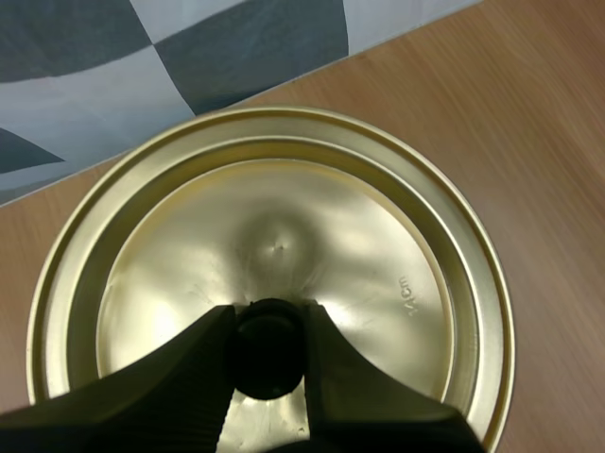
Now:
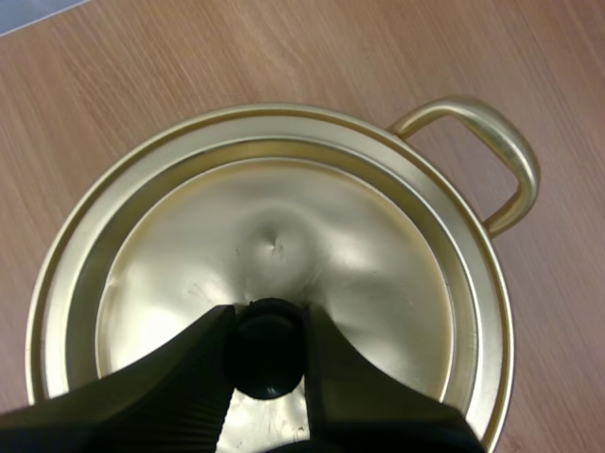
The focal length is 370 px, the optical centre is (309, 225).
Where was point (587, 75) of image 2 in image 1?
[489, 175]
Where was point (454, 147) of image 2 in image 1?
hidden
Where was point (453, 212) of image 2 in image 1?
moved
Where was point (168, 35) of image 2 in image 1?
hidden
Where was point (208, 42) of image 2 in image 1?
hidden
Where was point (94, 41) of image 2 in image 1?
hidden
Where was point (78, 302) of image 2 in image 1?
moved
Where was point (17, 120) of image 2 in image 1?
hidden
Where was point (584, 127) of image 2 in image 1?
[491, 210]
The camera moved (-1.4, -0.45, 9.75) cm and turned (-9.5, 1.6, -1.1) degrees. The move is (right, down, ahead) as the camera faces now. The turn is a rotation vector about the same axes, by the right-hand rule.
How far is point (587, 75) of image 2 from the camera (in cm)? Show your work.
Match in image 1: (489, 175)
Lens distortion: small
Without the rotation = (489, 175) rotated by (9.5, -1.6, 1.1) degrees = (484, 115)
Parallax in x = 484 - 587 = -103 px
Pixels from centre = 484 - 309 = 175 px
Depth = (focal length * move right - pixels from centre * move ahead) / parallax = (370 * (-1.4) - 175 * 9.75) / (-103) = (-518 - 1706.25) / (-103) = -2224.25 / (-103) = 21.6 cm
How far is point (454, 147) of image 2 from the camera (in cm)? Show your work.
Match in image 1: hidden, so can't triangulate
Estimated depth: about 21.1 cm
